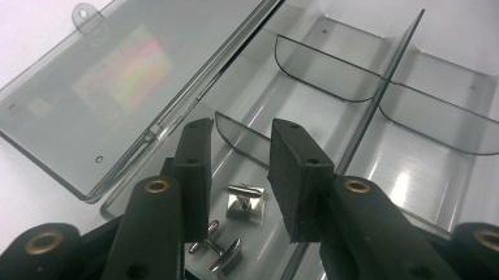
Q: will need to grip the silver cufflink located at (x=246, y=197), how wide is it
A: 1.6 centimetres
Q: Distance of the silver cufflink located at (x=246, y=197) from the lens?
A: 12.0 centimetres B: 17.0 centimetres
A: A
